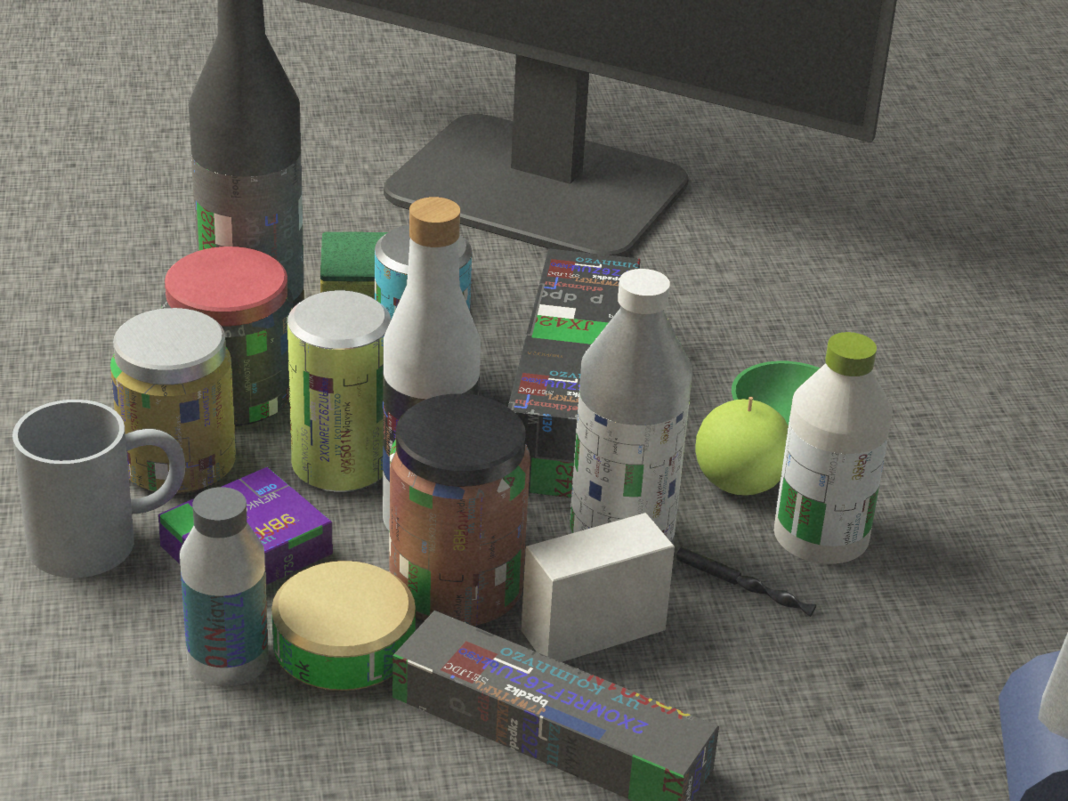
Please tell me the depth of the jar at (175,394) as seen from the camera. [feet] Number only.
4.2
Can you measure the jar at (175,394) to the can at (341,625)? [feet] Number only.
0.7
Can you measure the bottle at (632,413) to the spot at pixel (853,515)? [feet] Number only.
0.6
